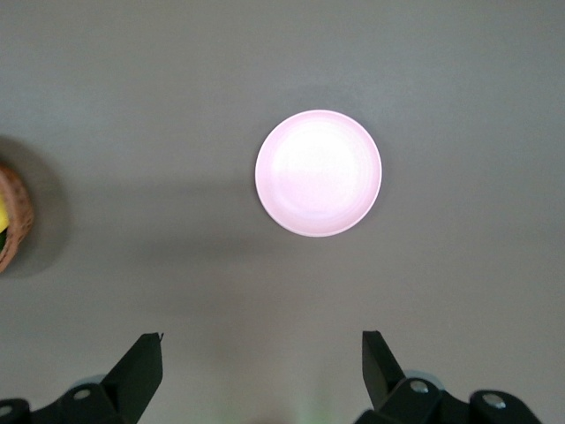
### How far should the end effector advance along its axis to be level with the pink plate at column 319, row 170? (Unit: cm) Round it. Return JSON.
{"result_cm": 39}

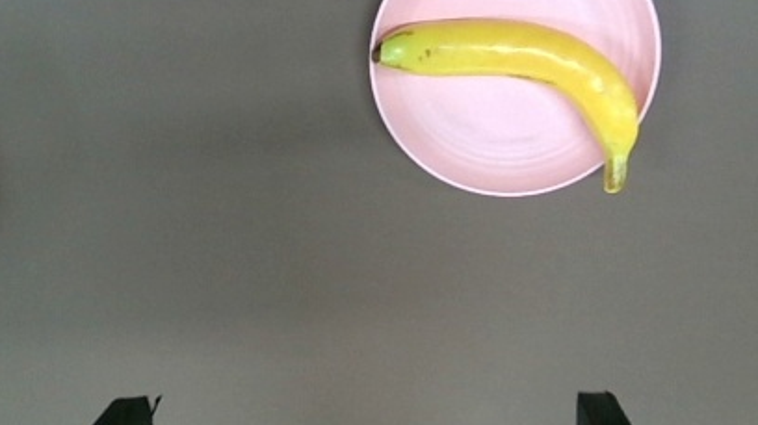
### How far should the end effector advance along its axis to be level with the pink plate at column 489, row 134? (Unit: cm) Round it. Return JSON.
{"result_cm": 37}

